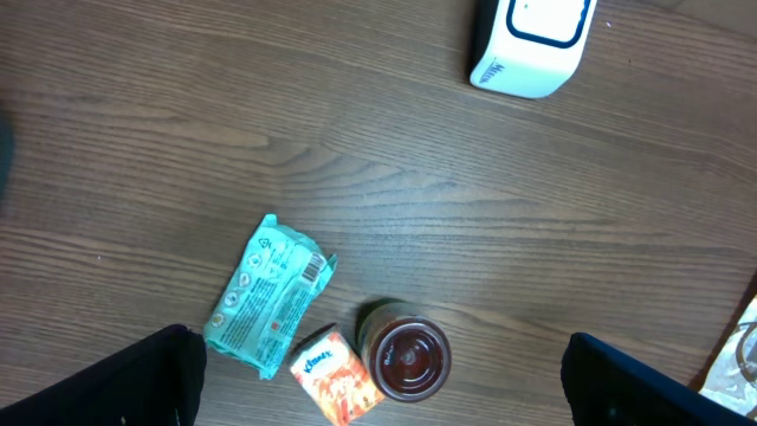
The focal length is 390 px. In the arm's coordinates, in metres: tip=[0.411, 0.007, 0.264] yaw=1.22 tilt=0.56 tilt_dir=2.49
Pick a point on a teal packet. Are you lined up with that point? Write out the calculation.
Teal packet: at (285, 270)
Where the gripper would land: (326, 272)
Offset right in the picture ≈ -0.036 m
Offset up in the picture ≈ 0.002 m
Picture right, in the arm's axes = (cos(yaw), sin(yaw)) = (cos(1.22), sin(1.22)) = (0.344, 0.939)
Picture up, in the arm's axes = (-sin(yaw), cos(yaw)) = (-0.939, 0.344)
Move = offset right × picture right + offset up × picture up = -0.036 × (0.344, 0.939) + 0.002 × (-0.939, 0.344) = (-0.014, -0.033) m
New position = tip + move = (0.411, 0.007) + (-0.014, -0.033) = (0.397, -0.026) m
Distance to move = √((-0.014)² + (-0.033)²) = 0.036 m
Lined up (within 0.02 m)? 0.036 ≥ 0.02, so no
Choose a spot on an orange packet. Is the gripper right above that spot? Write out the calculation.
Orange packet: at (327, 368)
Where the gripper would land: (326, 272)
Offset right in the picture ≈ 0.002 m
Offset up in the picture ≈ -0.081 m
Picture right, in the arm's axes = (cos(yaw), sin(yaw)) = (cos(1.22), sin(1.22)) = (0.344, 0.939)
Picture up, in the arm's axes = (-sin(yaw), cos(yaw)) = (-0.939, 0.344)
Move = offset right × picture right + offset up × picture up = 0.002 × (0.344, 0.939) + (-0.081) × (-0.939, 0.344) = (0.077, -0.026) m
New position = tip + move = (0.411, 0.007) + (0.077, -0.026) = (0.488, -0.019) m
Distance to move = √(0.077² + (-0.026)²) = 0.081 m
Lined up (within 0.02 m)? 0.081 ≥ 0.02, so no
